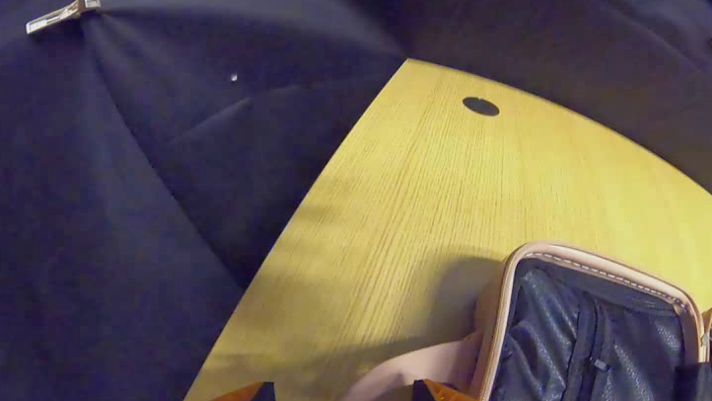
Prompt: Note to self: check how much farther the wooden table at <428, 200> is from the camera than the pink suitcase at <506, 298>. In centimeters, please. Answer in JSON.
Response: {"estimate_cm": 12.4}

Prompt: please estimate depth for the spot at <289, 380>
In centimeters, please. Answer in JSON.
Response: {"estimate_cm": 16.4}

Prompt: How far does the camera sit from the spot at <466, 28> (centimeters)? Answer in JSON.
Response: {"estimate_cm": 41.8}

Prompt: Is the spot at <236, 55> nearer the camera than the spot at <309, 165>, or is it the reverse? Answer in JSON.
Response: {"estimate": "spot at <236, 55>"}

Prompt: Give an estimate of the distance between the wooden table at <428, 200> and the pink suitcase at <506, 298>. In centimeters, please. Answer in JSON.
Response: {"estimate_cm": 14.1}

